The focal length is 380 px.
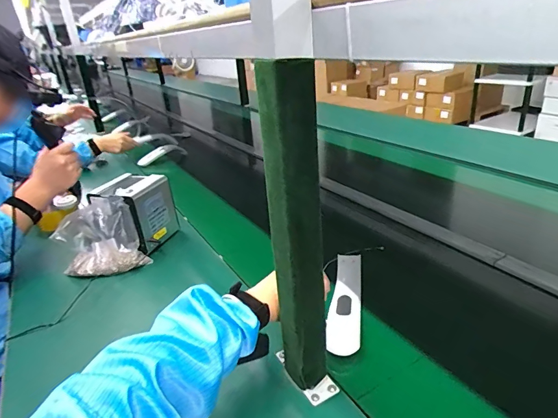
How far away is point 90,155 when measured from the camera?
136.8cm

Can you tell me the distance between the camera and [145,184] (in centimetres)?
83.3

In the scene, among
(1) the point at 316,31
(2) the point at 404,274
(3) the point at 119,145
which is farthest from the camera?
(3) the point at 119,145

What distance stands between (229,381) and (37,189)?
2.017 feet

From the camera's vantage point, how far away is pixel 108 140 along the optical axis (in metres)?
1.387

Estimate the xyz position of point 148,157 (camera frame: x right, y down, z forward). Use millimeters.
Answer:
(-489, -194, 1432)

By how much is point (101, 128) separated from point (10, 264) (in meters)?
1.479

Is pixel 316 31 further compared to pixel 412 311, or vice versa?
pixel 412 311

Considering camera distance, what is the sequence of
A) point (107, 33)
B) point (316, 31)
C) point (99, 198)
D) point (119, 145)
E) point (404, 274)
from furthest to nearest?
point (107, 33) > point (119, 145) > point (99, 198) > point (404, 274) > point (316, 31)

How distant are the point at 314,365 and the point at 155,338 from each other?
0.211 metres

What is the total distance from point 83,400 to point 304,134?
29.4 cm

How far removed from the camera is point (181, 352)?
375mm

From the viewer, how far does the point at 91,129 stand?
1.977m

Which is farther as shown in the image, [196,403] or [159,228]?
[159,228]

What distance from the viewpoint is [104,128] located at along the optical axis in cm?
214.8

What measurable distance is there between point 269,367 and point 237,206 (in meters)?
1.565

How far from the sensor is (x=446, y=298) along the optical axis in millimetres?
683

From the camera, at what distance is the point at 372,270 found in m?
0.667

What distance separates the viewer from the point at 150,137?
155.8 cm

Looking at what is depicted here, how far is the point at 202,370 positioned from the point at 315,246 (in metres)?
0.171

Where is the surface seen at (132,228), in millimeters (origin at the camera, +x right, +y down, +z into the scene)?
(-300, 39, 779)

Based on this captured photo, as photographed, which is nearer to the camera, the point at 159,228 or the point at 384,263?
the point at 384,263

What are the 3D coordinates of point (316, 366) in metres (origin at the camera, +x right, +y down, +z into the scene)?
(0.048, 0.200, 0.484)
